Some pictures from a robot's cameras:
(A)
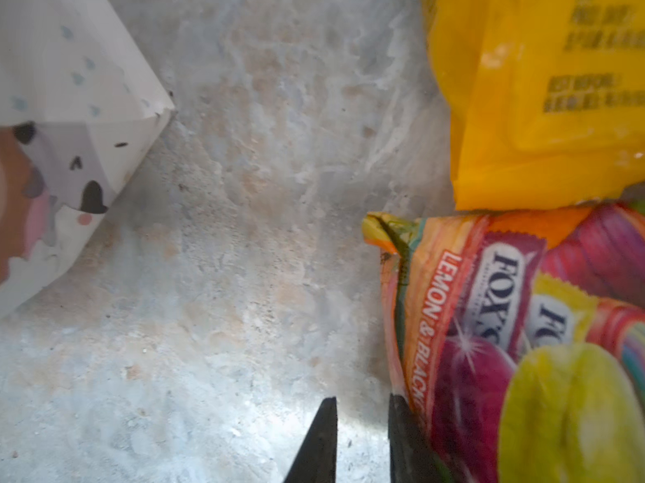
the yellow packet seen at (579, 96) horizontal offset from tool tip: 51 mm right.
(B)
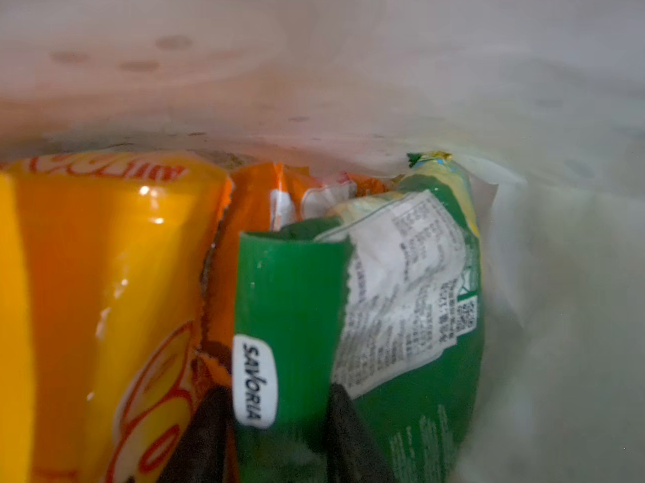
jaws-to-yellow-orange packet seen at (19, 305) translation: 48 mm left, 43 mm up, 11 mm back.
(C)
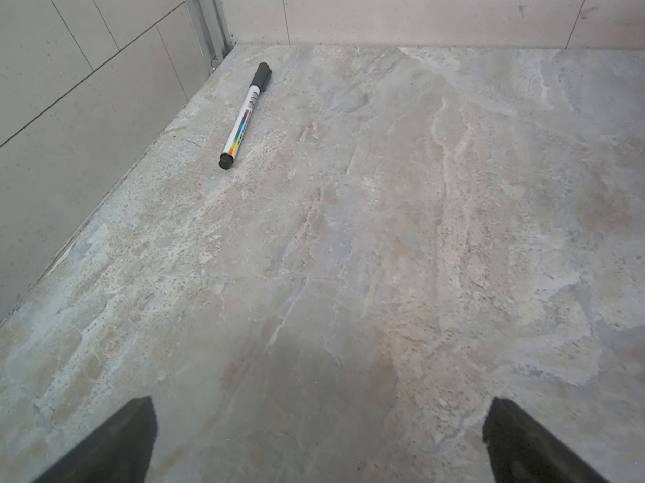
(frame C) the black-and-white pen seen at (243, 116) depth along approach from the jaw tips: 252 mm.
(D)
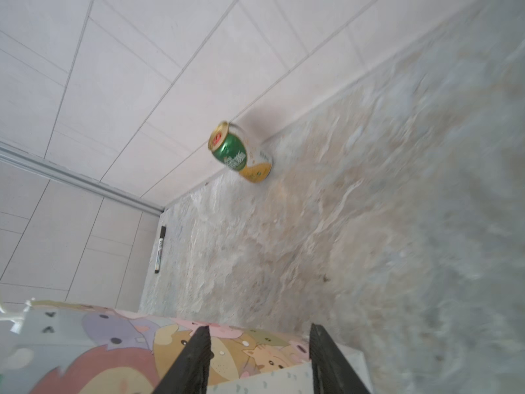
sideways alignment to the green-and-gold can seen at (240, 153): 28 mm left.
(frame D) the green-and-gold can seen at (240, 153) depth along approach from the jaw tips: 317 mm.
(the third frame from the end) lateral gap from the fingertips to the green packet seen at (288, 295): 5 mm right.
